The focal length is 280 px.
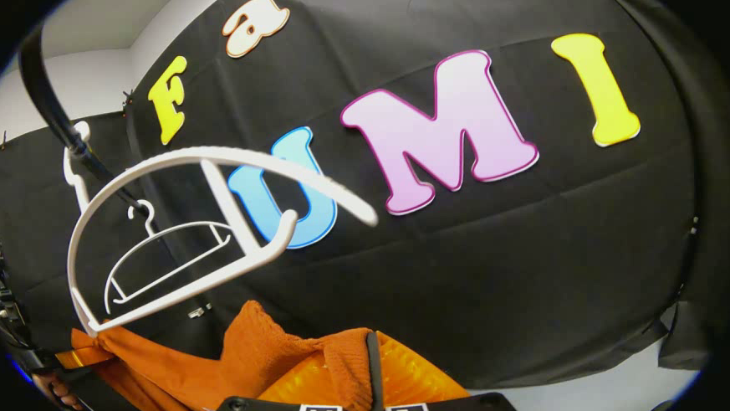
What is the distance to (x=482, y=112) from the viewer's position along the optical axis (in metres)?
0.47

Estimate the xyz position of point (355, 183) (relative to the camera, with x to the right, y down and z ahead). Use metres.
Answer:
(-0.021, -0.056, 0.600)

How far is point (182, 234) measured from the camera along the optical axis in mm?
817

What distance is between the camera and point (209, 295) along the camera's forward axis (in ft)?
2.77

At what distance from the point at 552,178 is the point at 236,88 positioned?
0.84 meters

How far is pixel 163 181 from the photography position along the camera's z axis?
2.598 feet

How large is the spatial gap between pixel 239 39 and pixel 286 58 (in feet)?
0.74

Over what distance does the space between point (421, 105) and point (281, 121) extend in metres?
0.34

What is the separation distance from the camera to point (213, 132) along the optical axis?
0.69 meters

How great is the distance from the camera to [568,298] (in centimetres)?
49.9

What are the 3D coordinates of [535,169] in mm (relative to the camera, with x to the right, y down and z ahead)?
(352, -87, 468)

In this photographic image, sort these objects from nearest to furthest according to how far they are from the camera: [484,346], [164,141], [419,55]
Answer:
1. [419,55]
2. [484,346]
3. [164,141]

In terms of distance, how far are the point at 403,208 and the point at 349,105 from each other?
0.28m

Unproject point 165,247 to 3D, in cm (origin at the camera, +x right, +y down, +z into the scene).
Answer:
(-80.1, 18.5, 84.8)

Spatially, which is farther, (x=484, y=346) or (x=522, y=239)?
(x=484, y=346)

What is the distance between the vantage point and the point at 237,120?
656 millimetres

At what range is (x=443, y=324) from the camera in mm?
622

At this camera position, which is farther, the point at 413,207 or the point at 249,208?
the point at 249,208

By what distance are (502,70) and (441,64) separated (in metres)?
0.13

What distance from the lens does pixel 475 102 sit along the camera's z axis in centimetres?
47.0

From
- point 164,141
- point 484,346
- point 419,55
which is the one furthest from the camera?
point 164,141

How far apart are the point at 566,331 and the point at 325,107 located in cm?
93.7

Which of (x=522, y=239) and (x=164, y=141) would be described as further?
(x=164, y=141)
